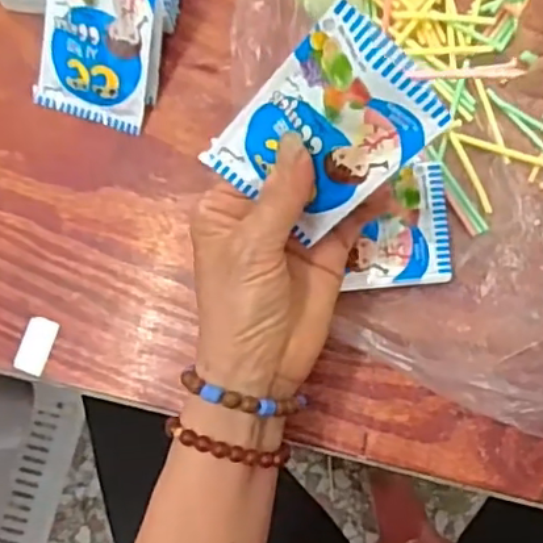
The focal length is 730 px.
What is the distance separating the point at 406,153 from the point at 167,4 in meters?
0.22

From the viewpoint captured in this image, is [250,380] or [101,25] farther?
[101,25]

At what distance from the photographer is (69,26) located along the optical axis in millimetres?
454

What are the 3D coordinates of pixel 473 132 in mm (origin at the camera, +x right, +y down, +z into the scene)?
(125, -85, 445)

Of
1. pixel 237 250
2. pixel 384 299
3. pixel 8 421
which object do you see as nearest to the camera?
pixel 237 250

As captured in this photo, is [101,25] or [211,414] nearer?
[211,414]

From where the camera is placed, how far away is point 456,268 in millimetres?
428

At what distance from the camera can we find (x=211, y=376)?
13.53 inches

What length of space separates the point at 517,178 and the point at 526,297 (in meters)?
0.07

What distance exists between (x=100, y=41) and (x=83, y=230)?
10.9 cm

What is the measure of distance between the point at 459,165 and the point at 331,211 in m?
0.13

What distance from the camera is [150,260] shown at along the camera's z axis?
1.481ft

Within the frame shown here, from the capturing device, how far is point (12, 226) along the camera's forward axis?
463mm

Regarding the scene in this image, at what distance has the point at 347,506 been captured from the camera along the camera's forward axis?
99.7 centimetres

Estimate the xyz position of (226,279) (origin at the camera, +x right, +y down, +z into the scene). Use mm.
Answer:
(-19, 4, 339)

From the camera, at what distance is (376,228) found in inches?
16.28

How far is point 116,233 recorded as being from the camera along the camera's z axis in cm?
45.7

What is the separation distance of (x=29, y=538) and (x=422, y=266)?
0.84 meters

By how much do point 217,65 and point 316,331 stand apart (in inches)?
7.85

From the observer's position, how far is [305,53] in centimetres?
30.4

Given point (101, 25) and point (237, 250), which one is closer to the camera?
point (237, 250)

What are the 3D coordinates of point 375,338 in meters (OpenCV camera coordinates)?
(0.059, 0.038, 0.406)

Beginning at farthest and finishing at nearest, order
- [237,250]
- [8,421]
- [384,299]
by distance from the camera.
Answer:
[8,421] → [384,299] → [237,250]
